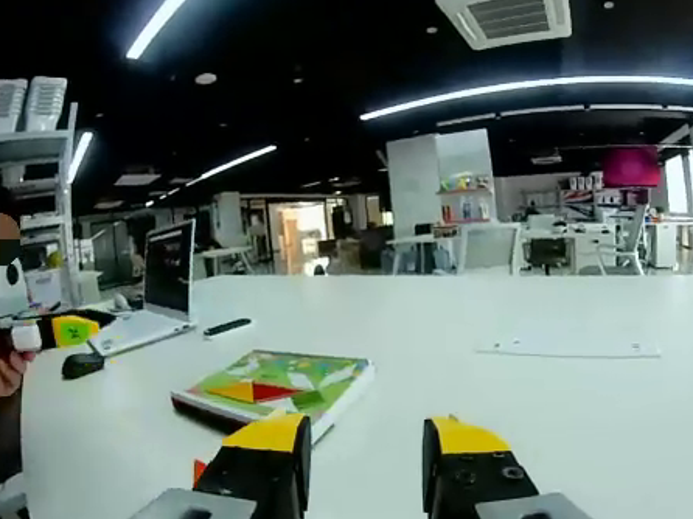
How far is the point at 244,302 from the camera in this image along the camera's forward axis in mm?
1021

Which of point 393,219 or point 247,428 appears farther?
point 393,219

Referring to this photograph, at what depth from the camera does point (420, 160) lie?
5.175m

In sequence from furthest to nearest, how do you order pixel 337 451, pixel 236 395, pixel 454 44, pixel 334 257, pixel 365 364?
1. pixel 334 257
2. pixel 454 44
3. pixel 365 364
4. pixel 236 395
5. pixel 337 451

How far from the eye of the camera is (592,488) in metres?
0.150

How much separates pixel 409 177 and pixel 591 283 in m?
4.789

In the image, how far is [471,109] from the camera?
13.774ft

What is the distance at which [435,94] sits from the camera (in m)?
3.528

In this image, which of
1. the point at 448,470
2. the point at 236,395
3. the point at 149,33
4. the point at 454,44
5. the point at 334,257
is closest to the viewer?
the point at 448,470

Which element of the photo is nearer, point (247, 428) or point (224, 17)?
point (247, 428)

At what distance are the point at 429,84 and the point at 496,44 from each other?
1.195 m

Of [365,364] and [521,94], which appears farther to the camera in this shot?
[521,94]

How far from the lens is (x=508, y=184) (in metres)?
5.018

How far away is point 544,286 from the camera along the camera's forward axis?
2.544 feet

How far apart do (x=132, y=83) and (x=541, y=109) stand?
17.069ft

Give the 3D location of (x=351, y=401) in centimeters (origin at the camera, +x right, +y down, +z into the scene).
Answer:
(0.5, 16.8, 36.2)

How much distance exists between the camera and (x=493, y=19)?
1.809 metres

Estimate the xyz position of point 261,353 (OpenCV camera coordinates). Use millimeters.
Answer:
(-137, 150, 502)

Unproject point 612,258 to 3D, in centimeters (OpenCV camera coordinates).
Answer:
(232.2, -2.3, 218.2)

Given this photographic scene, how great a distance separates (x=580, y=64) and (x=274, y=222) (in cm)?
500.4

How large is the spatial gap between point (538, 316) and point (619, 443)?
411 millimetres

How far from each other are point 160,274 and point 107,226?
565.5 cm

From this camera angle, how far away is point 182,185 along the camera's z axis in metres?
5.416
